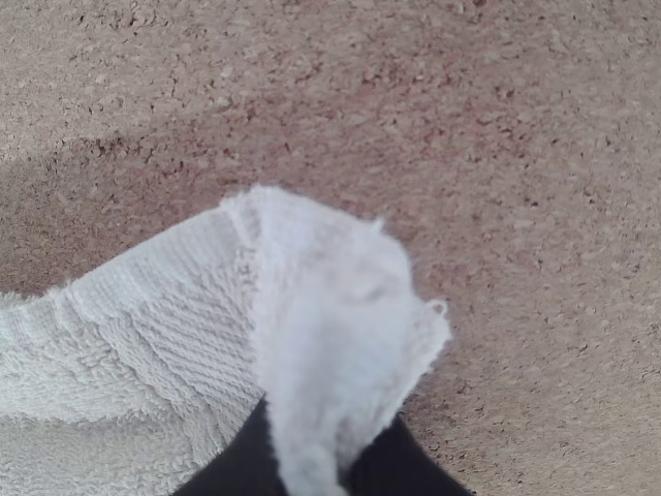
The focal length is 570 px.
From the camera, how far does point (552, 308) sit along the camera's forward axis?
9.1 centimetres

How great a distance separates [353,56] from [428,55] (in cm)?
1.1

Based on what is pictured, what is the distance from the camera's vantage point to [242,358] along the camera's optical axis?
9.9 cm

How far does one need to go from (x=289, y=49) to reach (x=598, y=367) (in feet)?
0.253

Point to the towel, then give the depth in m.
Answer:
[156,342], 0.100 m

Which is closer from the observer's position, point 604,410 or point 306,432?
point 306,432

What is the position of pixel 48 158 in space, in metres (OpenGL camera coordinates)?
(-0.057, 0.020, -0.096)

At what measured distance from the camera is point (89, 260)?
4.06 inches

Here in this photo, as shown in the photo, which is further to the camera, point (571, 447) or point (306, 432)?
point (571, 447)

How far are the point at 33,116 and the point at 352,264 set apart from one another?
69mm

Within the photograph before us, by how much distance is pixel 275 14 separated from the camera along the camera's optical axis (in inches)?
3.20

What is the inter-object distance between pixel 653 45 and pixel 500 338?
0.058 metres

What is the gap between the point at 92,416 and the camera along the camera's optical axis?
11.0 centimetres

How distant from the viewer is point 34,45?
0.088 meters

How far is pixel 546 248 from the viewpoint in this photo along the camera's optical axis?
0.088 metres

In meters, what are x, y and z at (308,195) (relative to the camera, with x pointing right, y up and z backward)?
(-0.005, 0.010, -0.091)

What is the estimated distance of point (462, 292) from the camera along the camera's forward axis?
0.093m

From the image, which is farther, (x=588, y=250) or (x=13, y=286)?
(x=13, y=286)
